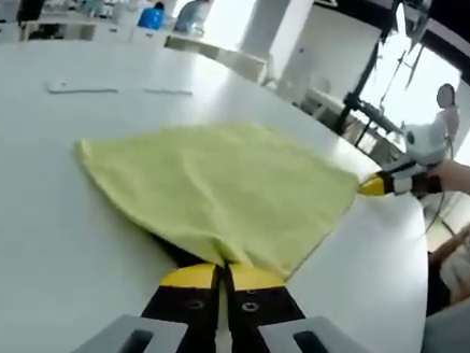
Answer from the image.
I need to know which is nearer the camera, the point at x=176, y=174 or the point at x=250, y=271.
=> That's the point at x=250, y=271.
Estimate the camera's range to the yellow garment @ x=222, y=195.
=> It's about 21.6 cm away.
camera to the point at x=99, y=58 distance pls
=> I'd estimate 46.4 cm.
